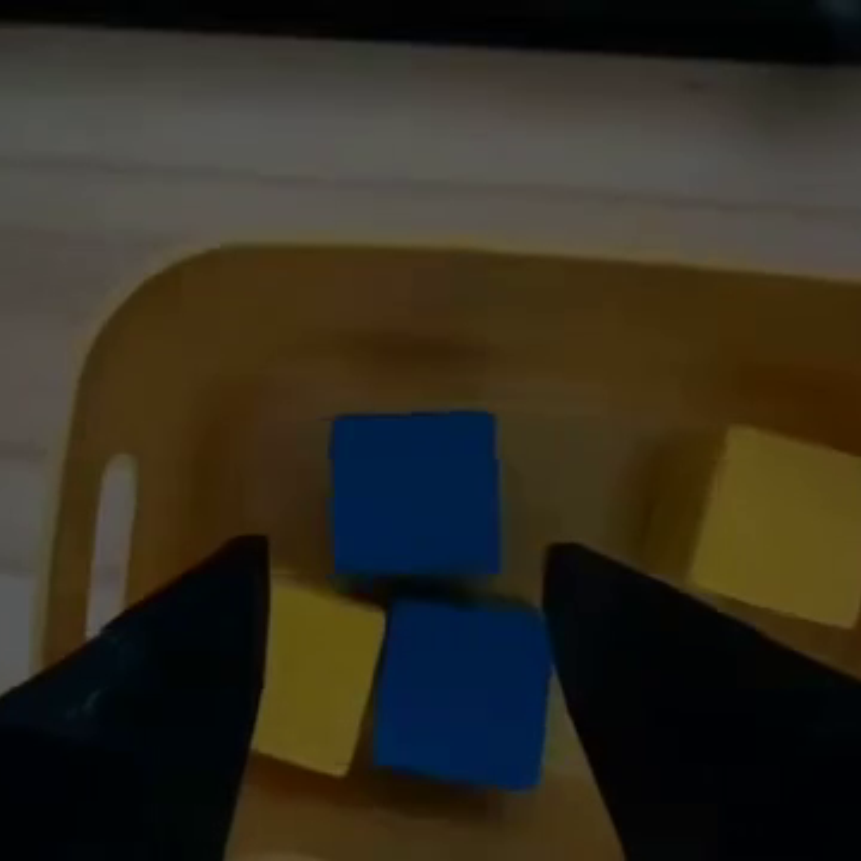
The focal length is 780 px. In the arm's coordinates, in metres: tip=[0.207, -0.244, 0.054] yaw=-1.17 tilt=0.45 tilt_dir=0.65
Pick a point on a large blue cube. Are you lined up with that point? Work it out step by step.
Large blue cube: at (412, 462)
Spot straight below the gripper: (421, 549)
Error right in the picture ~ -0.001 m
Error up in the picture ~ 0.016 m
Picture right, in the arm's axes = (cos(yaw), sin(yaw)) = (cos(-1.17), sin(-1.17)) = (0.390, -0.921)
Picture up, in the arm's axes = (-sin(yaw), cos(yaw)) = (0.921, 0.390)
Move = error right * picture right + error up * picture up = -0.001 * (0.390, -0.921) + 0.016 * (0.921, 0.390) = (0.014, 0.007) m
Target = tip + move = (0.207, -0.244) + (0.014, 0.007) = (0.221, -0.237) m
Distance to move = sqrt(0.014**2 + 0.007**2) = 0.016 m
Lined up (within 0.02 m)? 0.016 < 0.02, so yes
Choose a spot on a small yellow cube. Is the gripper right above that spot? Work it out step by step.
Small yellow cube: at (326, 630)
Spot straight below the gripper: (421, 549)
Error right in the picture ~ -0.017 m
Error up in the picture ~ -0.015 m
Picture right, in the arm's axes = (cos(yaw), sin(yaw)) = (cos(-1.17), sin(-1.17)) = (0.390, -0.921)
Picture up, in the arm's axes = (-sin(yaw), cos(yaw)) = (0.921, 0.390)
Move = error right * picture right + error up * picture up = -0.017 * (0.390, -0.921) + (-0.015) * (0.921, 0.390) = (-0.020, 0.010) m
Target = tip + move = (0.207, -0.244) + (-0.020, 0.010) = (0.187, -0.234) m
Distance to move = sqrt((-0.020)**2 + 0.010**2) = 0.022 m
Lined up (within 0.02 m)? 0.022 >= 0.02, so no
